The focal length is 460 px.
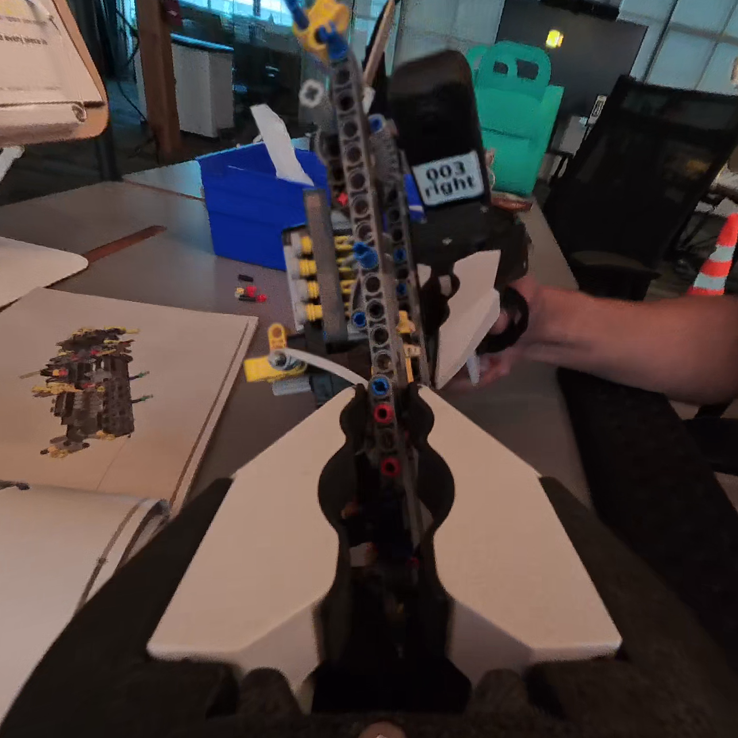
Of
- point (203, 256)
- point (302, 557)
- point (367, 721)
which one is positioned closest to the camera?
point (367, 721)

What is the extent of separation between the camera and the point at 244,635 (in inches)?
2.43

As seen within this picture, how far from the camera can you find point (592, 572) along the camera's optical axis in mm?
69

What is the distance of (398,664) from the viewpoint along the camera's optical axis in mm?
149

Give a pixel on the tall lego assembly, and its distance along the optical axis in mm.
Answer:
[366, 249], 155 mm

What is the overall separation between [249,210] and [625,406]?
440 mm

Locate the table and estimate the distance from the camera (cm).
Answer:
(176, 261), 55.5 cm

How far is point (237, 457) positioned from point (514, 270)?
0.656ft

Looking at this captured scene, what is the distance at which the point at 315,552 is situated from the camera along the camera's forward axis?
7.5 centimetres

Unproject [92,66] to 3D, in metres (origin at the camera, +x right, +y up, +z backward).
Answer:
(-0.251, 0.270, -0.481)

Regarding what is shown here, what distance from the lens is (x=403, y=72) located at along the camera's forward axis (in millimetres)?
265

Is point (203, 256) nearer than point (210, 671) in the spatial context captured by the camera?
No

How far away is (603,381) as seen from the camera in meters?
0.429

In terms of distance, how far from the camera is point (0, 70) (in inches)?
15.32

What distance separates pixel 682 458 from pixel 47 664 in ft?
1.301

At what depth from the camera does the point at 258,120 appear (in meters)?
0.491

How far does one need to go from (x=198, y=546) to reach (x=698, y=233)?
526.6 cm

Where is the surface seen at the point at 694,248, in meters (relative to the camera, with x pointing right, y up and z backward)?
(2.883, 1.026, -4.124)

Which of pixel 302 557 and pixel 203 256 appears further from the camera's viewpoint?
pixel 203 256
